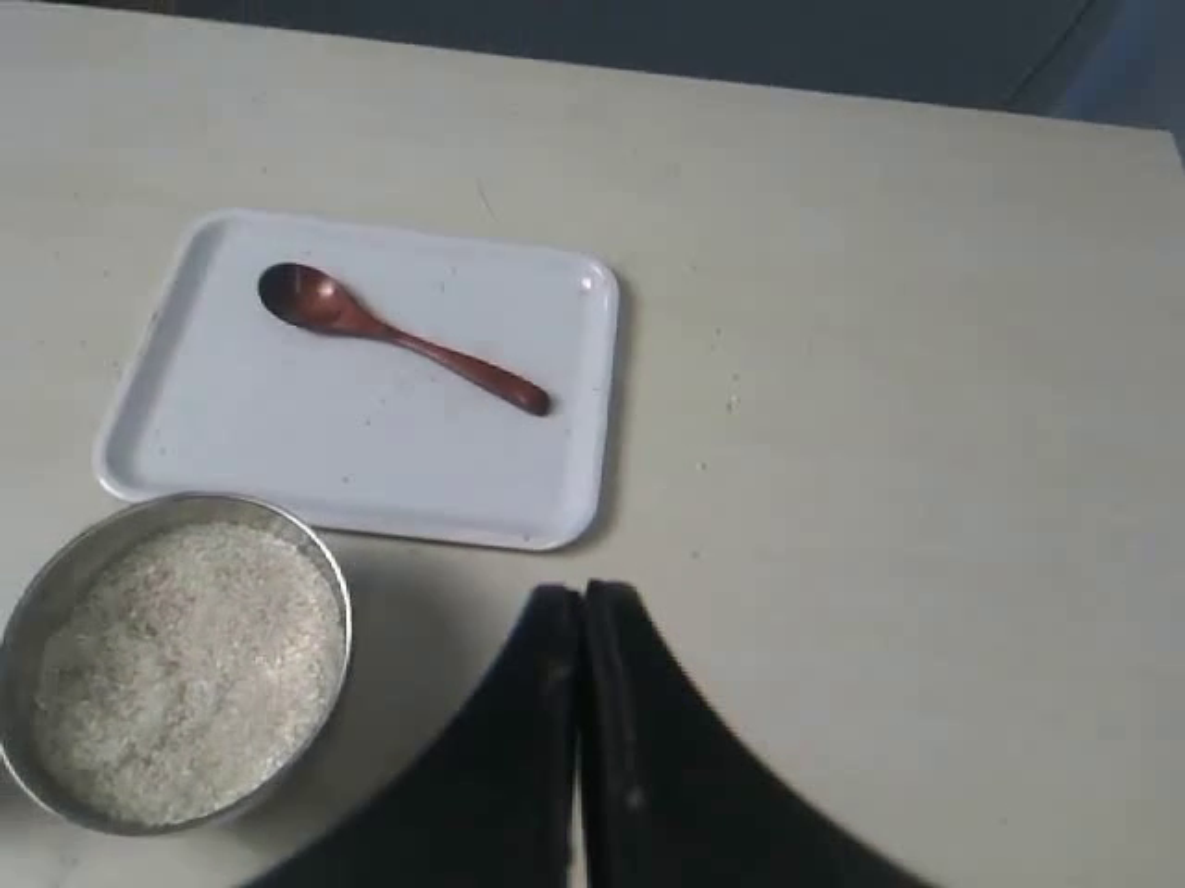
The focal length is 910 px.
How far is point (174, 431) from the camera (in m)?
0.484
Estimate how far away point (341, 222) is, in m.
0.557
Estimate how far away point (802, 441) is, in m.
0.513
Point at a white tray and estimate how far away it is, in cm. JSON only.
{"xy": [206, 446], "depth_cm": 48.1}
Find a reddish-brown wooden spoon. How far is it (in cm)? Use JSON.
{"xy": [399, 341], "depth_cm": 51.7}
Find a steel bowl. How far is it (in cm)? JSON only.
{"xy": [30, 594], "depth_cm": 37.4}
